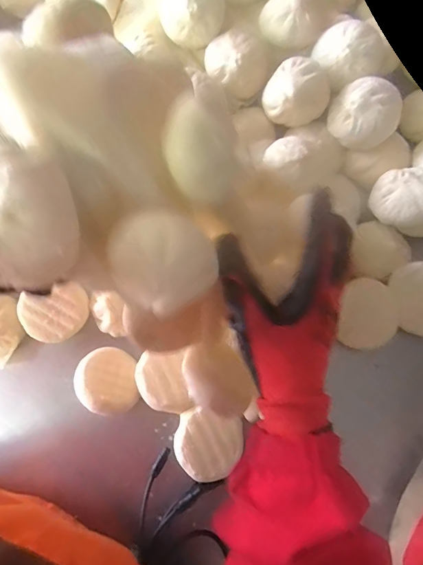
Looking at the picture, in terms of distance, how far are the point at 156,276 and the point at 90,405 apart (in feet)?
0.83

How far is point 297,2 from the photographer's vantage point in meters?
0.49

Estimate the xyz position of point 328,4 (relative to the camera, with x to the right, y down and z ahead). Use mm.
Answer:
(158, -375, 553)

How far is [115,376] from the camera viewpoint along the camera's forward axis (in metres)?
0.46

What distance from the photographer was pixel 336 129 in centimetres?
49.3

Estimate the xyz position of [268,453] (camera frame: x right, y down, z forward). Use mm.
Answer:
(37, 113, 270)

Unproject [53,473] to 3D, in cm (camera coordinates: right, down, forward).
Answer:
(-18.8, 22.8, 48.8)

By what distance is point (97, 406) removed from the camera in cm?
44.3

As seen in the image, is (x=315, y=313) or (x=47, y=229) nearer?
(x=47, y=229)

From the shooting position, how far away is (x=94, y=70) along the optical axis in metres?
0.25

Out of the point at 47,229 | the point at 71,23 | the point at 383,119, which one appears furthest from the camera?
the point at 383,119

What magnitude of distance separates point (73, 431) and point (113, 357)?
0.11 meters

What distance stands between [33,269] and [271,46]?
0.44m

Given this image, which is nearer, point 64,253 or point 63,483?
point 64,253

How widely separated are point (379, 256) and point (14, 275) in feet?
1.23

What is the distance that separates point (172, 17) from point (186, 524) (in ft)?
1.89

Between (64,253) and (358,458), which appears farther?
(358,458)

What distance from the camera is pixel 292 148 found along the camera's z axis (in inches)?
18.09

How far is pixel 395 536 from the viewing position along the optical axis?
40.5 cm

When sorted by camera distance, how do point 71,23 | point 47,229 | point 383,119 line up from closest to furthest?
point 47,229 < point 71,23 < point 383,119

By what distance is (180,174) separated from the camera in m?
0.27

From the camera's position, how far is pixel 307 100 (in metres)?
0.48

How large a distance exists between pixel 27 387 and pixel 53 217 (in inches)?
13.90
